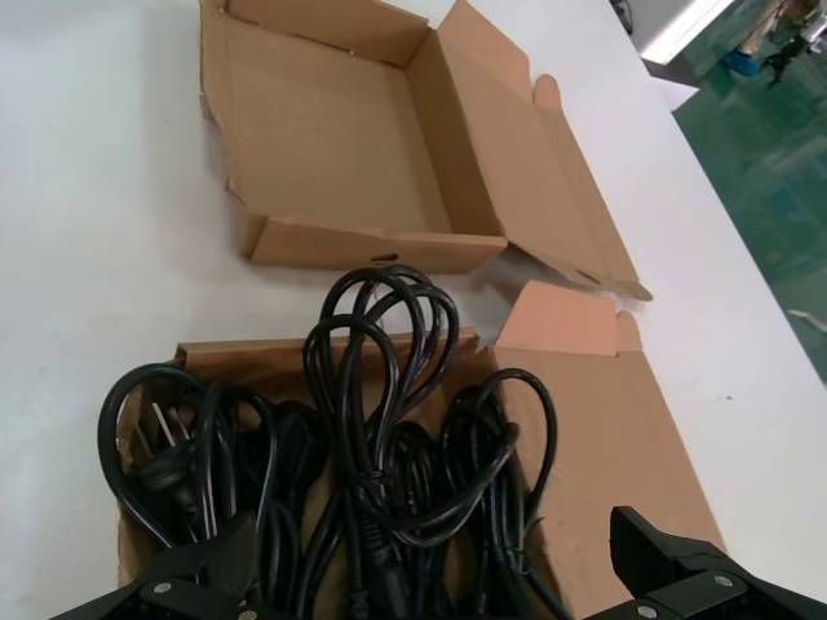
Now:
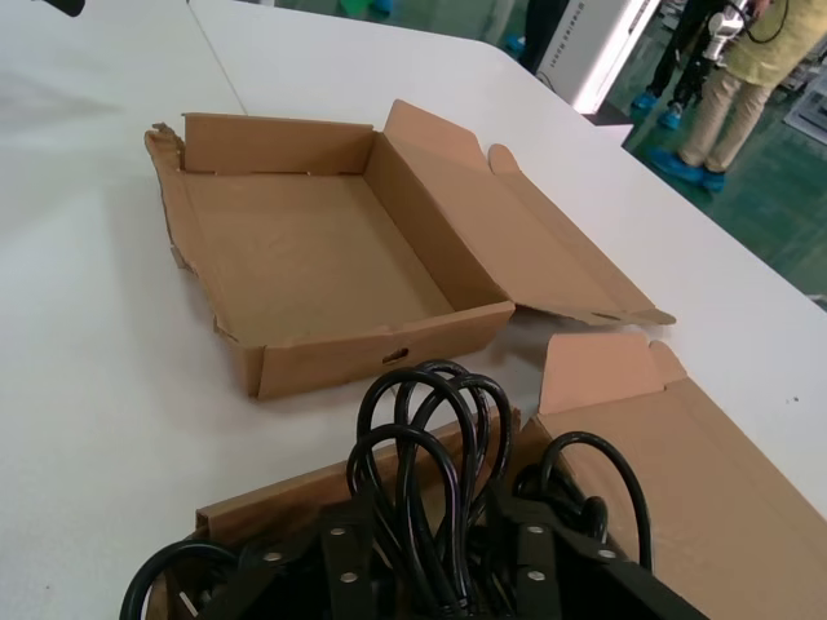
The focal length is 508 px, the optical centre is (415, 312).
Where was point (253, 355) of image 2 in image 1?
[255, 221]
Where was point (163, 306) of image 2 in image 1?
[181, 150]
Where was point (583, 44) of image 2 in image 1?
out of view
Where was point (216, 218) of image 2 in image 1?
[249, 75]
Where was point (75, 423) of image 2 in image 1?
[82, 238]
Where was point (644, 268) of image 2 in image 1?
[644, 241]
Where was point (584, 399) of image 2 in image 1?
[539, 345]
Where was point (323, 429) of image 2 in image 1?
[303, 305]
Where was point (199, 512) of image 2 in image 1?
[180, 345]
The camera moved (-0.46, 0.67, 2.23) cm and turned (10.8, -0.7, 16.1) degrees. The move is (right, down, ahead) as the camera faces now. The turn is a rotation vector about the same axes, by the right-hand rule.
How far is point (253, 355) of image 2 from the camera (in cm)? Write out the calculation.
Match in image 1: (255, 221)
Lens distortion: small
Without the rotation = (255, 221) rotated by (-10.8, 0.7, -16.1) degrees = (257, 363)
Disparity in y = 363 - 355 = 8 px, too small to triangulate
Estimated depth: about 27.2 cm
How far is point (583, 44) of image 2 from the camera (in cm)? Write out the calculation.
Match in image 1: out of view, so can't triangulate
Estimated depth: about 214.7 cm
